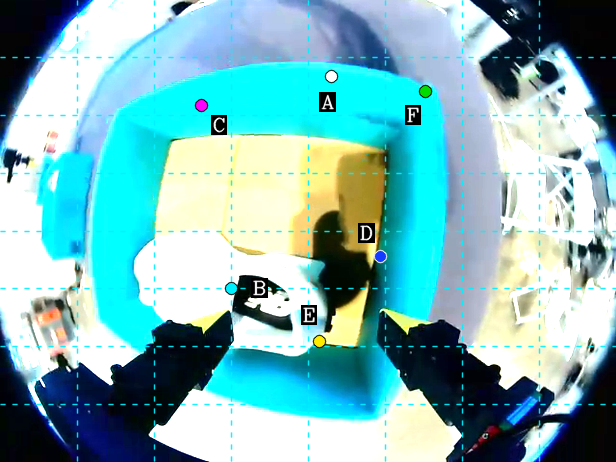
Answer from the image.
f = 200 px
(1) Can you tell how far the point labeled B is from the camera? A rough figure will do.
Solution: ~7 in
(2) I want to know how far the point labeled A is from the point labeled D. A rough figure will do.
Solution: ~8 in
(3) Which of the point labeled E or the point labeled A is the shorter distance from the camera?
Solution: The point labeled A
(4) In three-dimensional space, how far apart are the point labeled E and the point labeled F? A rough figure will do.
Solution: ~12 in
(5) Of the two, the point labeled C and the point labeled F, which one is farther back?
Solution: The point labeled C
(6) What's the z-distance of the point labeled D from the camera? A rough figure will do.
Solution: ~9 in
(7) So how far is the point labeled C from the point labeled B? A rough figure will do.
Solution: ~8 in
